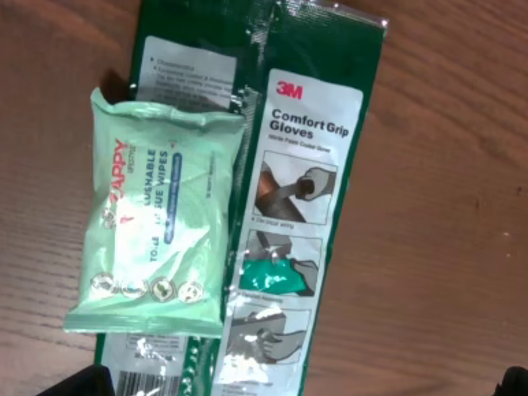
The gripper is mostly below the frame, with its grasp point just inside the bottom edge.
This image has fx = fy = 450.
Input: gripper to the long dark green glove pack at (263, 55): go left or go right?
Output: Measured against the claw, the long dark green glove pack at (263, 55) lies left.
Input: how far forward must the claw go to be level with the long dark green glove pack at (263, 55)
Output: The fingertips would draw even with the long dark green glove pack at (263, 55) after a forward move of 7.8 in.
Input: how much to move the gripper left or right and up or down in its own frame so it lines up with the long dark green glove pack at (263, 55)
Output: Aligning the claw with the long dark green glove pack at (263, 55) in gripper coordinates takes 0.9 in left and 2.1 in up.
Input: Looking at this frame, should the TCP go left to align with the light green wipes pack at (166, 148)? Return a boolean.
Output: true
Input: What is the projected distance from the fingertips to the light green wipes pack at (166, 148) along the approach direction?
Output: The gripper's remaining advance to be level with the light green wipes pack at (166, 148) is 5.9 in.
